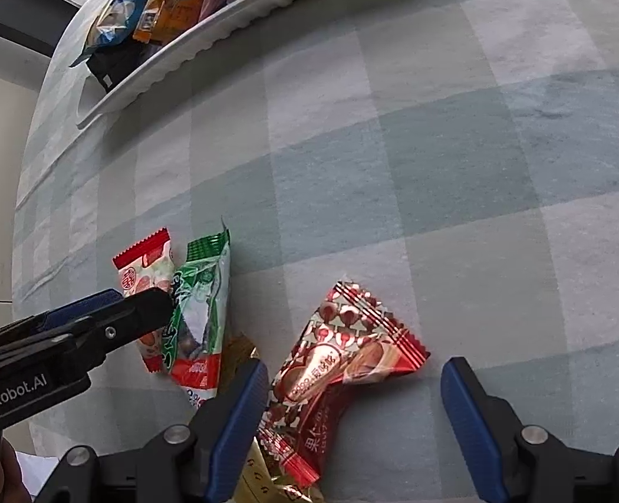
Work out how far the red-and-white fruit candy packet near column 145, row 276 is from the camera's viewpoint. (Unit: cm) Round it.

18 cm

How far is the green packet near column 198, row 318 located from the gold packet near column 280, row 500 in cm? Round it.

8 cm

Please estimate how far the red-and-white fruit candy packet near column 145, row 276 lies from the white tray near column 257, row 5. (Unit: cm) Round it.

16 cm

The shiny red packet near column 339, row 365: less than 30 cm from camera? Reply YES or NO.

YES

Let me know the depth of the white tray near column 257, row 5. (Unit: cm) Round it.

16 cm

How far are the spot at column 494, row 118 and the shiny red packet near column 339, row 365 from each other in cm? Round it.

11 cm

